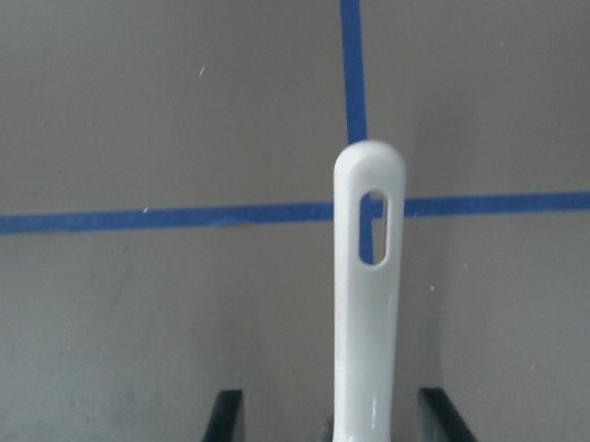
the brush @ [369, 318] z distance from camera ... 20.8 centimetres
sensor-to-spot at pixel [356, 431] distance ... 21.0 centimetres
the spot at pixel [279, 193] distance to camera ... 26.5 centimetres
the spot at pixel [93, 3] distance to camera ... 26.2 centimetres
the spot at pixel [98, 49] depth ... 26.3 centimetres
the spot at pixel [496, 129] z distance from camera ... 26.6 centimetres
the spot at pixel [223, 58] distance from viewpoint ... 26.4 centimetres
